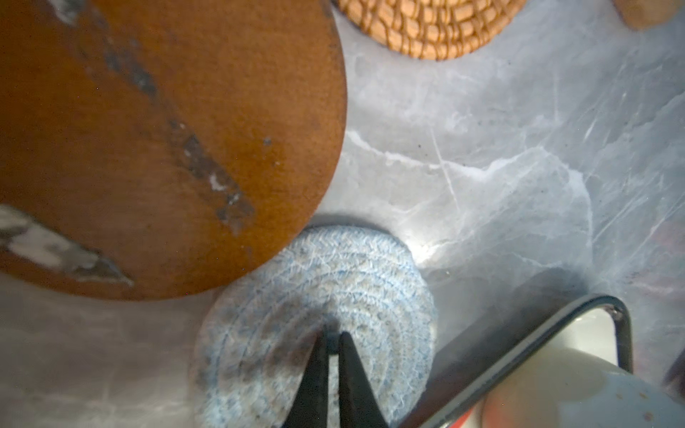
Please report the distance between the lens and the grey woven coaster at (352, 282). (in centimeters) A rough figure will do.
Maybe 9 centimeters.

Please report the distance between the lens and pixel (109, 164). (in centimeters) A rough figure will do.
Maybe 6 centimeters.

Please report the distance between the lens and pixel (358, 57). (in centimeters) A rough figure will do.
Maybe 8 centimeters.

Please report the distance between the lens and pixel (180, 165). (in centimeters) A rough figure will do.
Maybe 7 centimeters.

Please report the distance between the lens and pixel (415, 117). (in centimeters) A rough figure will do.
Maybe 10 centimeters.

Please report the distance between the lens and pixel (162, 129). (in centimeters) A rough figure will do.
Maybe 6 centimeters.

